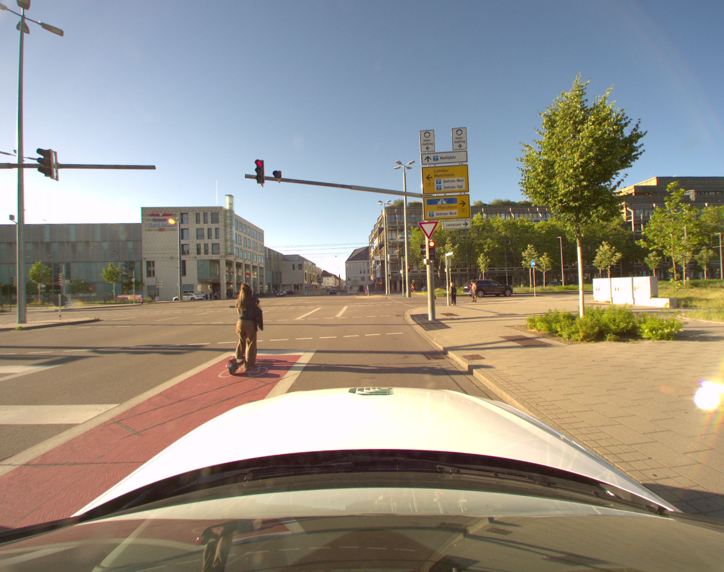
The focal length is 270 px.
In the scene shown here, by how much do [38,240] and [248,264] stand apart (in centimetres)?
4174

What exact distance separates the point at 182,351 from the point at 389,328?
237 inches

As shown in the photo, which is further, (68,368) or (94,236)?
(94,236)

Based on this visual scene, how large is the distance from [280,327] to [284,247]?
83.6ft

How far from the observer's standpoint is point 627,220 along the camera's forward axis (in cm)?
6976

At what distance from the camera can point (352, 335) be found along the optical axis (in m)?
8.19

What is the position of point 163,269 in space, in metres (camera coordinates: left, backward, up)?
(45.37, -60.46, 3.33)

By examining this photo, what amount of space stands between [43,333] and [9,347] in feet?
10.5

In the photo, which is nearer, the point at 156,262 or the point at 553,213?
the point at 553,213

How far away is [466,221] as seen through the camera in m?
11.0

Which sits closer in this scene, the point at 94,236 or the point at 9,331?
the point at 9,331

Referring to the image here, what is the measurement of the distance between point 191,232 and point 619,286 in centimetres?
7171

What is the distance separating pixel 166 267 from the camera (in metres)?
60.5

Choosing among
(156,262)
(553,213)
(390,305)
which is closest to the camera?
(553,213)

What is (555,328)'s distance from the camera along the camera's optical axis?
686 centimetres

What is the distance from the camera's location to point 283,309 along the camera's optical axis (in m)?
18.6

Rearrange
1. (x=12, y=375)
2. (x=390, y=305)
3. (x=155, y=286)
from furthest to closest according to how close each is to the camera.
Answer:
(x=155, y=286), (x=390, y=305), (x=12, y=375)

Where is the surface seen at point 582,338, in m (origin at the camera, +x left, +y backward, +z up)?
(-4.94, -6.20, -1.23)

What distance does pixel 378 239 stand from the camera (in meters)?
67.3

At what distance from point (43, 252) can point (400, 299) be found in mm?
80924

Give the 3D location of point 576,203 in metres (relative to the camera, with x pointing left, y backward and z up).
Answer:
(-5.49, -7.11, 2.10)

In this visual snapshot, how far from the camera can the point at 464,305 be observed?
56.8ft

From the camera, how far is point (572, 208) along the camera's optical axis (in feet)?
23.9
